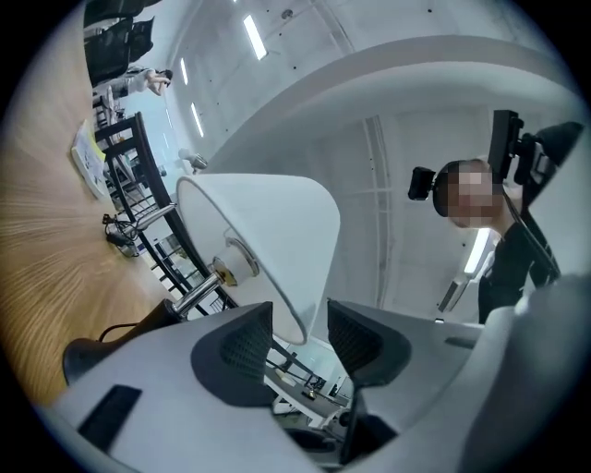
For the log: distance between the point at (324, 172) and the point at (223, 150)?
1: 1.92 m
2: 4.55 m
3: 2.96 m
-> 1: 1.92 m
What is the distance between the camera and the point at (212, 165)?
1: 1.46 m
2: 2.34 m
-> 2: 2.34 m
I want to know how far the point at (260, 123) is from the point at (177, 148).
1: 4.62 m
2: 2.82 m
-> 1: 4.62 m
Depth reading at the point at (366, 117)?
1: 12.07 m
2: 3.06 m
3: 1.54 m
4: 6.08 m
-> 3: 1.54 m
